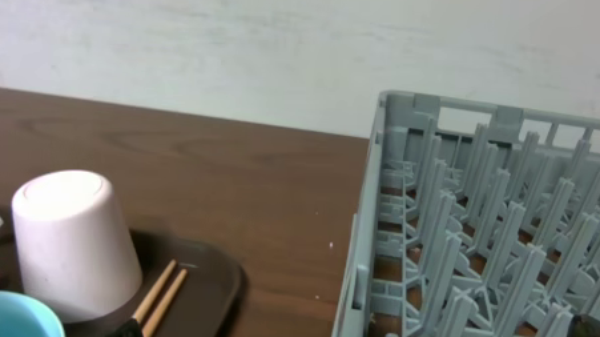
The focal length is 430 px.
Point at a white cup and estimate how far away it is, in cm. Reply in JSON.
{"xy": [80, 272], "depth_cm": 27.5}
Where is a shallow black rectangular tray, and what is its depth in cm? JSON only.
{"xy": [198, 311], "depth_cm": 31.1}
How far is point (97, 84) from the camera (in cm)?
61.5
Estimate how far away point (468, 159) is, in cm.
49.6
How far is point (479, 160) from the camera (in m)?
0.496
